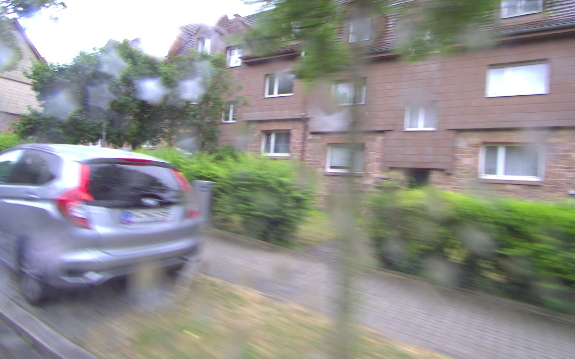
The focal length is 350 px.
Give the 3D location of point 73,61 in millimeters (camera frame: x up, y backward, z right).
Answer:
(3789, -11994, -7128)

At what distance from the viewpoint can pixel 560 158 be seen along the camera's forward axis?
34.3ft

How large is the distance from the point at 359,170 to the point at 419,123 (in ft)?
37.8

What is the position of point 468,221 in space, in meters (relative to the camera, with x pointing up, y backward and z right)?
(-0.59, -4.89, 2.60)

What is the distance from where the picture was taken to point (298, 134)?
15782mm

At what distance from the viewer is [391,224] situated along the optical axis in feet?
18.6

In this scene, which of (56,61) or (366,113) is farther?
(56,61)

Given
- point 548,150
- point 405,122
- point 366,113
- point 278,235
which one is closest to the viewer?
point 366,113

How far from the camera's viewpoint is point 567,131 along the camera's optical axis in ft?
34.2

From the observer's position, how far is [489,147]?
12.0 meters

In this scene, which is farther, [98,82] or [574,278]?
[98,82]

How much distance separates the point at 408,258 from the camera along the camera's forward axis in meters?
5.35

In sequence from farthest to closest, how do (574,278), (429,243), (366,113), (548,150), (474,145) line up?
(474,145) > (548,150) > (429,243) > (574,278) > (366,113)

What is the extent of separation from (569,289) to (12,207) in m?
6.59

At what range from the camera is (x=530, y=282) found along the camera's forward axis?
4617 millimetres

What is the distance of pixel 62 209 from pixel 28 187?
32.1 inches

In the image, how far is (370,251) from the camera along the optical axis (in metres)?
5.88

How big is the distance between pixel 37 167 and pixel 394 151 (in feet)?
38.4

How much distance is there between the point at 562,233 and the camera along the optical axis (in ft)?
13.9

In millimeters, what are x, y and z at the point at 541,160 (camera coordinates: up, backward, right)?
(592, -10907, 8197)

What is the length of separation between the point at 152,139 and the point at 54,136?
3354 mm

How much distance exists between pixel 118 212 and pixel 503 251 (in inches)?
186

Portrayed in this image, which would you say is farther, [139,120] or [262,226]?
[139,120]
